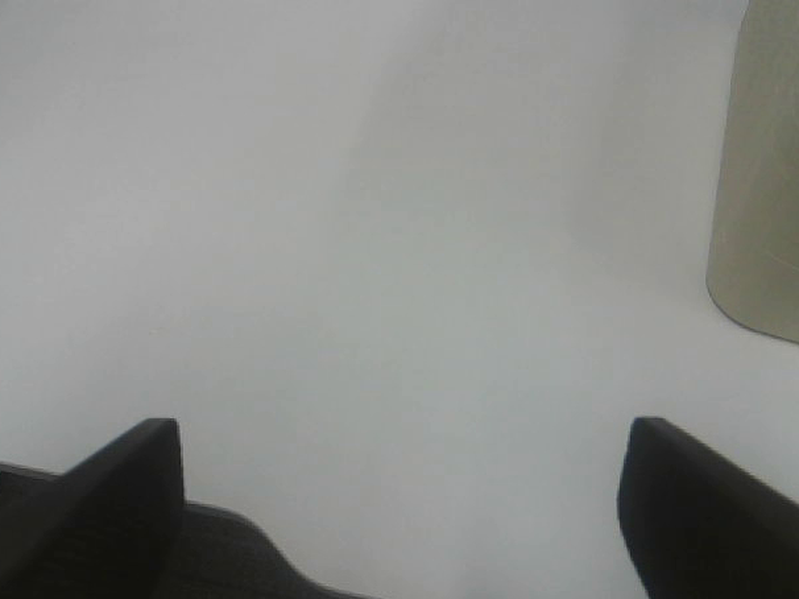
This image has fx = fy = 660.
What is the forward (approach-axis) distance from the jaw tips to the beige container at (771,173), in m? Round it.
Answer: 0.23
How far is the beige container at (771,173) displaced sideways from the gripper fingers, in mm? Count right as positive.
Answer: +190
